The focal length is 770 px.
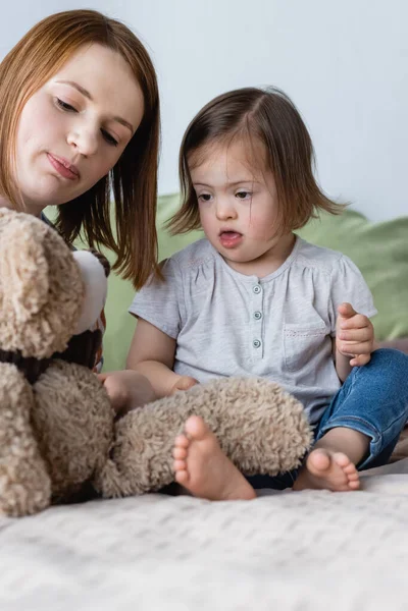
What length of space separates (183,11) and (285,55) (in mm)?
348

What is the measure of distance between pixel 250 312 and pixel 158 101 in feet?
1.17

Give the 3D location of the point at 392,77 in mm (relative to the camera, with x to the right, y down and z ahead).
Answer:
(465, -564, 1913)

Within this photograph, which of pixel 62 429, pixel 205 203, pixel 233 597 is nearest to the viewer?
pixel 233 597

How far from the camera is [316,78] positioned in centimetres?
199

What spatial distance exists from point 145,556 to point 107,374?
1.49 feet

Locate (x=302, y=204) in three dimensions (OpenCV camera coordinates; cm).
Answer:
(16, -16, 124)

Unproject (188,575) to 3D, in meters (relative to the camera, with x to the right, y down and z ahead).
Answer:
(-0.01, 0.17, 0.50)

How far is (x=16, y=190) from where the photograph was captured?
1063 millimetres

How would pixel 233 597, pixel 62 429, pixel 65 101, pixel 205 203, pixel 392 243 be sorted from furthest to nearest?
pixel 392 243 > pixel 205 203 > pixel 65 101 > pixel 62 429 > pixel 233 597

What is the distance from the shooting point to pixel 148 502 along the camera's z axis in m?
0.68

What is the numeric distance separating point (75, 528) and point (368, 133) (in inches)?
62.0

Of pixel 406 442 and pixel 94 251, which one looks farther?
pixel 406 442

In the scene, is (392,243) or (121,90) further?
(392,243)

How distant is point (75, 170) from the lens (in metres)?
1.05

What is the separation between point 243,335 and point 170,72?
122 centimetres

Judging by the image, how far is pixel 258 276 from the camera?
1251 mm

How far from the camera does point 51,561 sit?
1.73 feet

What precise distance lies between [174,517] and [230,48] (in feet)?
5.57

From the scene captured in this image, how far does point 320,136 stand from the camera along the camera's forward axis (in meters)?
2.00

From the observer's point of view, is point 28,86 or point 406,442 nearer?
point 28,86

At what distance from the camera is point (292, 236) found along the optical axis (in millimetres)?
1300

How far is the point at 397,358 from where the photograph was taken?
3.56 ft
